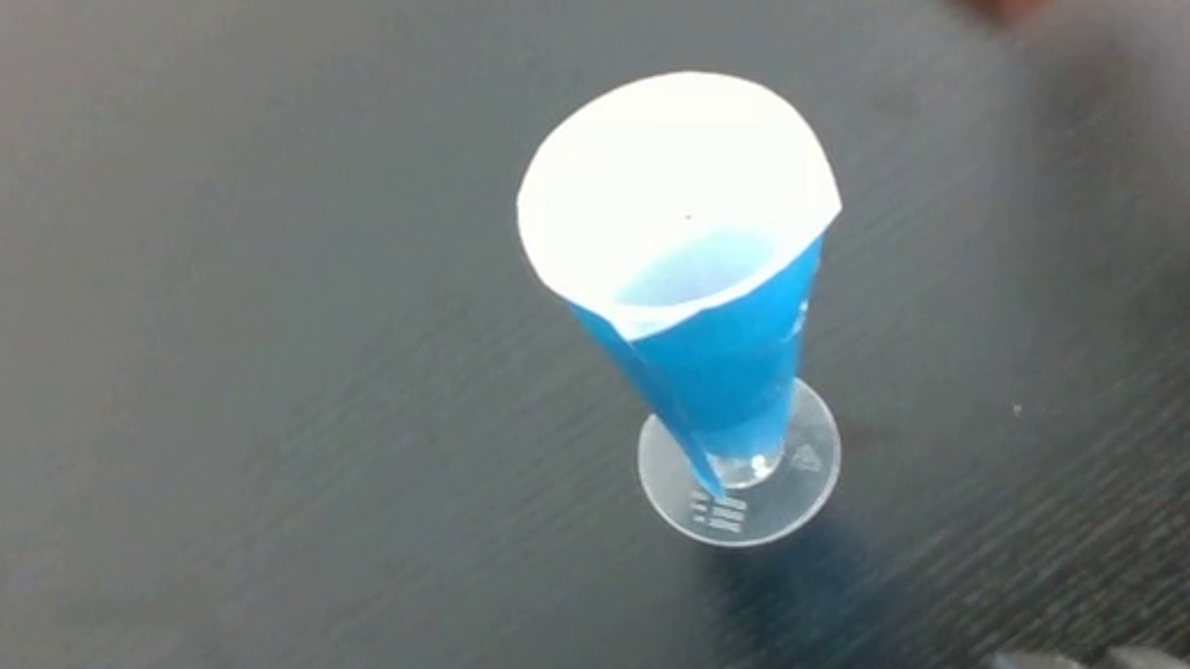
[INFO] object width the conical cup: 0.05 m
